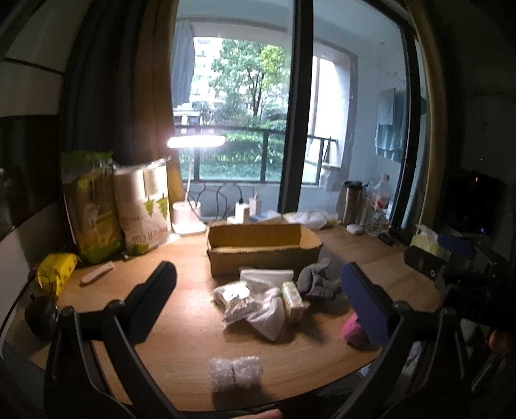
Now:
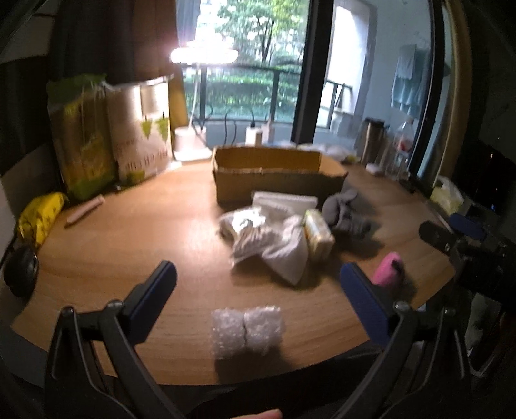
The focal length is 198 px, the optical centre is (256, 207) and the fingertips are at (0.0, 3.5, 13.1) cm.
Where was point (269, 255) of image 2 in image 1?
[253, 319]
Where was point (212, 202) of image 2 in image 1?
[207, 275]
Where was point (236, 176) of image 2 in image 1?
[226, 255]
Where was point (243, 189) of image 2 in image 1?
[232, 265]
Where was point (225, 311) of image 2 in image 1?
[219, 359]
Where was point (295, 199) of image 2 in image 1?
[275, 273]
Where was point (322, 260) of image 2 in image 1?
[297, 321]
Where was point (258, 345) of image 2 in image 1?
[243, 382]
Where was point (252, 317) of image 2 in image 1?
[238, 363]
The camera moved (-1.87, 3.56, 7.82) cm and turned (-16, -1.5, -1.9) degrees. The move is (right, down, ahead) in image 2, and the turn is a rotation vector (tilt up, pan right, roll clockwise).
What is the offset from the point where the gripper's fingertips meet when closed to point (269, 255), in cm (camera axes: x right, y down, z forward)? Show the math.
Same point in image 1: (253, 319)
Lens distortion: too large to triangulate
Depth ≈ 24.2 cm
Right of the camera = (x - centre x) · depth / focal length = (269 - 256) · 24.2 / 198 = 1.6 cm
Down from the camera = (y - centre y) · depth / focal length = (255 - 207) · 24.2 / 198 = 5.9 cm
From the fingertips = (right, down, depth) - fingertips = (1.6, 5.9, 24.2) - (0.0, 3.5, 13.1) = (1.6, 2.4, 11.1) cm
Between the fingers? no
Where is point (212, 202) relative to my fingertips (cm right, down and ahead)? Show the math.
Same point in image 1: (207, 275)
Lens distortion: too large to triangulate
Depth ≈ 35.6 cm
Right of the camera ≈ -8.1 cm
Down from the camera ≈ -0.9 cm
From the fingertips = (right, down, depth) - fingertips = (-8.1, -0.9, 35.6) - (0.0, 3.5, 13.1) = (-8.1, -4.4, 22.5) cm
Between the fingers? no
